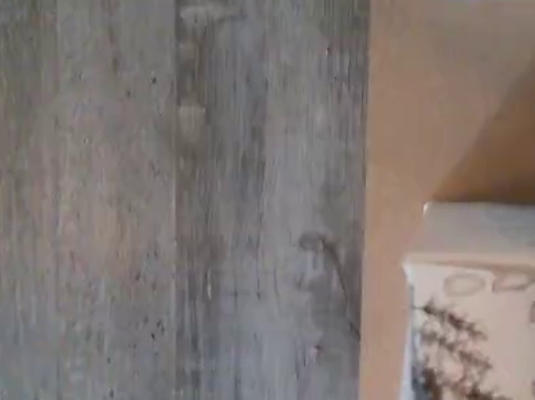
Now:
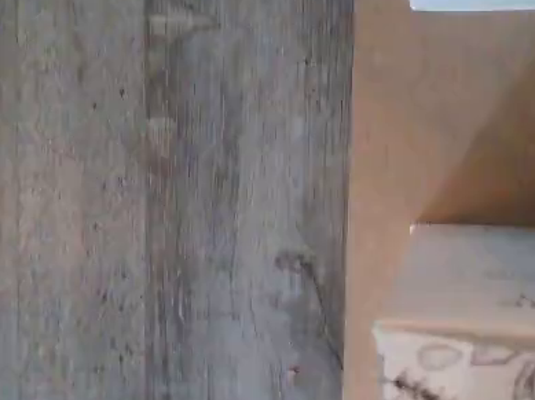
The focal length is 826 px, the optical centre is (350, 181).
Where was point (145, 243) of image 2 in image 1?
[175, 226]
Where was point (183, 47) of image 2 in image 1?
[212, 37]
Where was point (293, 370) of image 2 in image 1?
[316, 348]
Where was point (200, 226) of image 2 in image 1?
[227, 209]
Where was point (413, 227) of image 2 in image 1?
[427, 205]
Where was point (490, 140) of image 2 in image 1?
[502, 122]
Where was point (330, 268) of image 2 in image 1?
[351, 250]
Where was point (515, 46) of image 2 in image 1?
[526, 30]
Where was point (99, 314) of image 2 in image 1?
[133, 292]
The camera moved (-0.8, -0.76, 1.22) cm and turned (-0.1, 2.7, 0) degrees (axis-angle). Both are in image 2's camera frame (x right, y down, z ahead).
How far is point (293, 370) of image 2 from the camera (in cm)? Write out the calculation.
Match in image 1: (316, 348)
Lens distortion: small
With the camera's turn undone = (316, 348) rotated by (0.1, -2.7, 0) degrees = (277, 347)
Shift in y = 347 - 370 = -23 px
Pixels from centre = 347 - 181 = 166 px
Depth = (focal length × move down - pixels from centre × move ahead) / shift = (826 × (-0.76) - 166 × 1.22) / (-23) = (-627.76 - 202.52) / (-23) = -830.28 / (-23) = 36.1 cm
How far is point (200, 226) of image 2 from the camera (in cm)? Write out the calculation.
Match in image 1: (227, 209)
Lens distortion: small
With the camera's turn undone = (227, 209) rotated by (0.1, -2.7, 0) degrees = (187, 208)
Shift in y = 208 - 226 = -18 px
Pixels from centre = 208 - 181 = 27 px
Depth = (focal length × move down - pixels from centre × move ahead) / shift = (826 × (-0.76) - 27 × 1.22) / (-18) = (-627.76 - 32.94) / (-18) = -660.7 / (-18) = 36.7 cm
